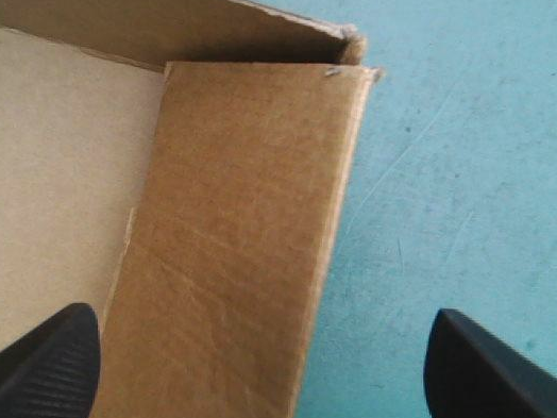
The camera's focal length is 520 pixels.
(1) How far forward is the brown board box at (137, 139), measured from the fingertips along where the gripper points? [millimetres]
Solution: Ignoring sideways offset, the brown board box at (137, 139) is ahead of the fingertips along the tool axis by 130 mm.
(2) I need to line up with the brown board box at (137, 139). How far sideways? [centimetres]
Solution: Seen from the wrist camera, the brown board box at (137, 139) is offset from the fingertips by 5.6 cm left.
